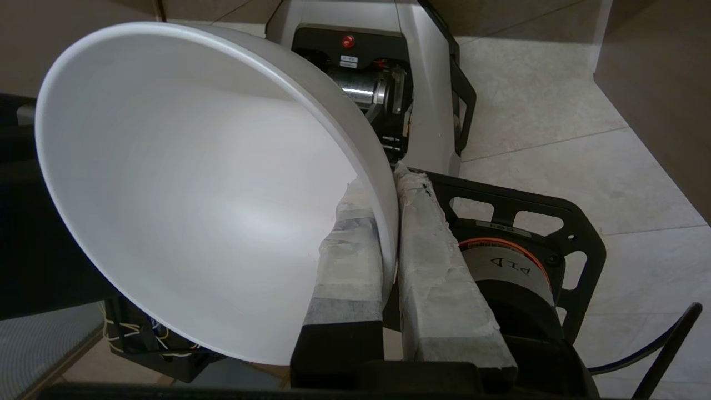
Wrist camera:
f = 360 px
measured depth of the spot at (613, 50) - 73.8 cm.
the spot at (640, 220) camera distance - 104.8 cm.
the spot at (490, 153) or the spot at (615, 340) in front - The spot at (490, 153).
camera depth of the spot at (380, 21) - 75.7 cm.
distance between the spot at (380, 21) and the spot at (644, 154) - 79.3 cm.
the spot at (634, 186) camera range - 100.3 cm.
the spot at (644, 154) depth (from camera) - 95.1 cm.
